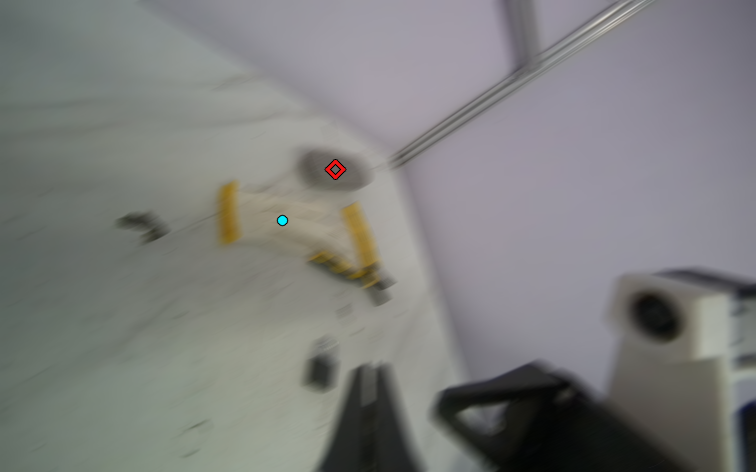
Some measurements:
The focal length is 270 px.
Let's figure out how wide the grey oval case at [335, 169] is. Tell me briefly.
roughly 65 millimetres
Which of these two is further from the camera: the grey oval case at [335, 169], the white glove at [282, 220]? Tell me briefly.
The grey oval case is further away.
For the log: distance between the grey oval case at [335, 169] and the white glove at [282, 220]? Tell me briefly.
About 141 millimetres, straight-line.
